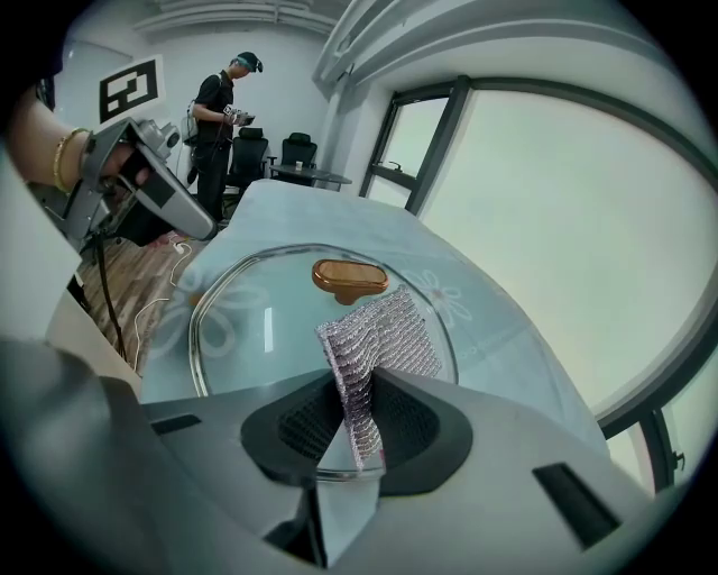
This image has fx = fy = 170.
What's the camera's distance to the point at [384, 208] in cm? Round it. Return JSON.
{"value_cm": 74}

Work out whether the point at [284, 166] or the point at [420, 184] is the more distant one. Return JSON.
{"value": "point at [284, 166]"}

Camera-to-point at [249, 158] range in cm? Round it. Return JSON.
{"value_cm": 187}

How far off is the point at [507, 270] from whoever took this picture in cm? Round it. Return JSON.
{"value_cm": 68}

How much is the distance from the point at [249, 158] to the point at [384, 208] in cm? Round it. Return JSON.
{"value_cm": 250}

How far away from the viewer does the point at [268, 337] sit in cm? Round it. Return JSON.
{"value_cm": 15}

